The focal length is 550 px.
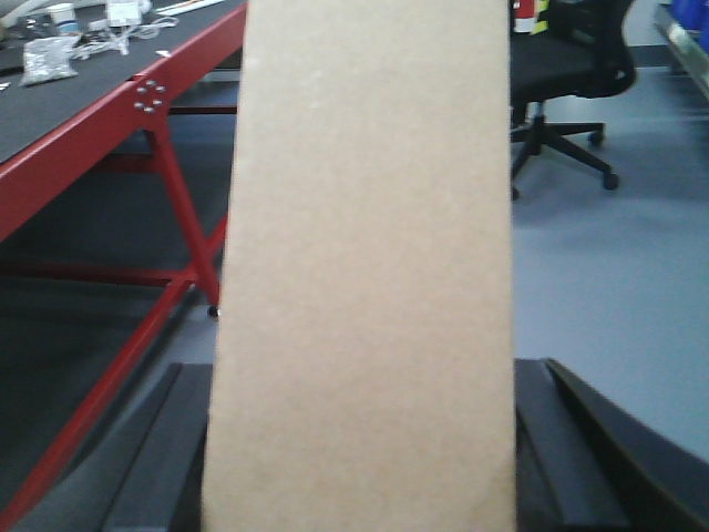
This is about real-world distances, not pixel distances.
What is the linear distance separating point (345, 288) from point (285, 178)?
0.068 feet

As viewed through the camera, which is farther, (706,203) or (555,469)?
(706,203)

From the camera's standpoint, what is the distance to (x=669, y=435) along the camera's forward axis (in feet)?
4.063

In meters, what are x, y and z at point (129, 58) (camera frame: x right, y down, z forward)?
(-0.536, -0.453, 1.317)

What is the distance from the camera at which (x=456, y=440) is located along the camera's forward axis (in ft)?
0.269

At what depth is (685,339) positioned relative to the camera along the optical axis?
4.690ft

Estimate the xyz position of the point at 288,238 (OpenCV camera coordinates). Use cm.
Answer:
(-1.0, -0.1, 8.8)

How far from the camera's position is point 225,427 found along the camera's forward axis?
3.21 inches

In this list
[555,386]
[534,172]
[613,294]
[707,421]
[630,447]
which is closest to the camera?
[630,447]

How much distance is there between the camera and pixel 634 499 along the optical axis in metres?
0.068

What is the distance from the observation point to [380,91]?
0.095m

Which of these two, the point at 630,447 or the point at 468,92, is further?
the point at 468,92

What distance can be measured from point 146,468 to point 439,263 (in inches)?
2.05

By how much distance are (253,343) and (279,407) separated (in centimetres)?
1.0

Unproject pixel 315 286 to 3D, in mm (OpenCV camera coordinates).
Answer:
(-6, 6, 87)

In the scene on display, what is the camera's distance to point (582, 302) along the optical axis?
1584 mm

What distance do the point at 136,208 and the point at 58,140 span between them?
4.532ft

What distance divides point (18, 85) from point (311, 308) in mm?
1387

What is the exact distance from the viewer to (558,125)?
2188mm

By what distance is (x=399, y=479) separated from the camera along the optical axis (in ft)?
0.267

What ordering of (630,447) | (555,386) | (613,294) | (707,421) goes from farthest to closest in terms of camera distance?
(613,294), (707,421), (555,386), (630,447)

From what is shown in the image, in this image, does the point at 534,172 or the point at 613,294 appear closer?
the point at 613,294

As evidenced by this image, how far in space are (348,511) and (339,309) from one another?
0.029 metres
